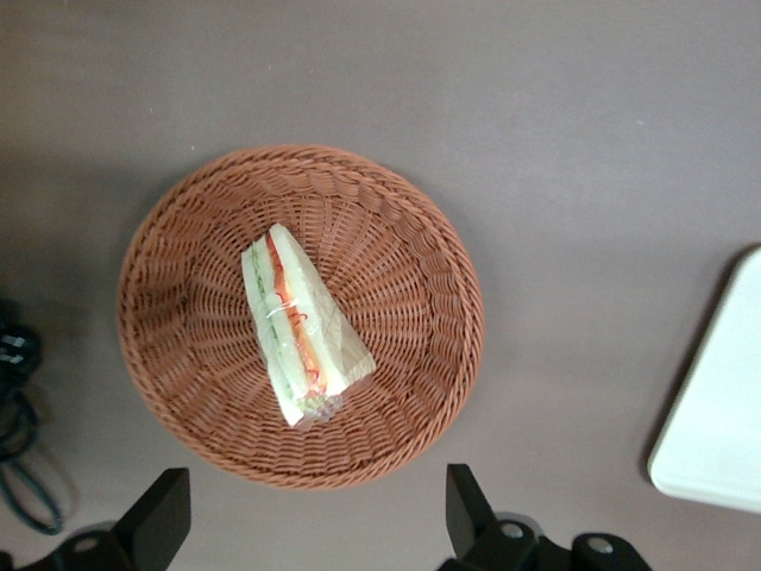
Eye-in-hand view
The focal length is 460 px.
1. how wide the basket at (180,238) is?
287 mm.
